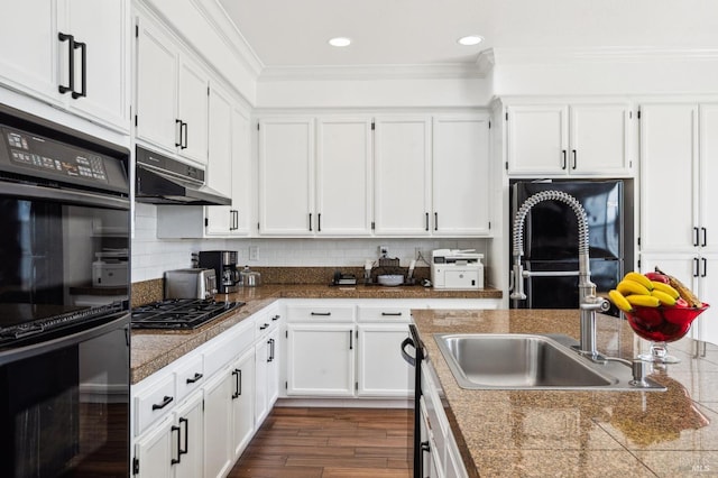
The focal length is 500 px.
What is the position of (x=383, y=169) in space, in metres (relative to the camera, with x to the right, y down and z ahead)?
(0.19, -0.55, 3.99)

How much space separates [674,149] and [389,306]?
238 cm

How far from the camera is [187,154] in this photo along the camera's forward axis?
9.00 ft

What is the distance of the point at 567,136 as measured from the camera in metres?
3.68

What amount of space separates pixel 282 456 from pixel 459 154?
253cm

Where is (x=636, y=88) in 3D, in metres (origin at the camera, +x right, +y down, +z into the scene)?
(2.03, -1.10, 3.67)

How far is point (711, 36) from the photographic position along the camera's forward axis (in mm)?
3373

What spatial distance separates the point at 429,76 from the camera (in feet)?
12.9

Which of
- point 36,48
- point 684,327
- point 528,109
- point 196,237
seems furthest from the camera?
point 528,109

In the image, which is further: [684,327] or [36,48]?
[684,327]

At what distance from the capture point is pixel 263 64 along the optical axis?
387 centimetres

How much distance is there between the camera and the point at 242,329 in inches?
108

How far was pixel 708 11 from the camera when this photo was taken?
2998mm

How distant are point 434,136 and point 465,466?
330 centimetres

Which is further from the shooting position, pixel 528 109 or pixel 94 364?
pixel 528 109

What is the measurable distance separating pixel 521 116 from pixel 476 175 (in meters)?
0.55

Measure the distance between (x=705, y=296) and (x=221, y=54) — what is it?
3.76 metres

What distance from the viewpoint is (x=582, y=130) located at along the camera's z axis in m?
3.69

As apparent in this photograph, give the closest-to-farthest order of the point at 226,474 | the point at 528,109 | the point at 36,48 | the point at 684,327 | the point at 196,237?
the point at 36,48
the point at 684,327
the point at 226,474
the point at 196,237
the point at 528,109

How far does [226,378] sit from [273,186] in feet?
6.32

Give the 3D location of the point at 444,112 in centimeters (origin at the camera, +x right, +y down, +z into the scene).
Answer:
(68, -100, 398)

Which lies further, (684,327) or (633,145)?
(633,145)

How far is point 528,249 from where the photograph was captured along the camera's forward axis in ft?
11.2
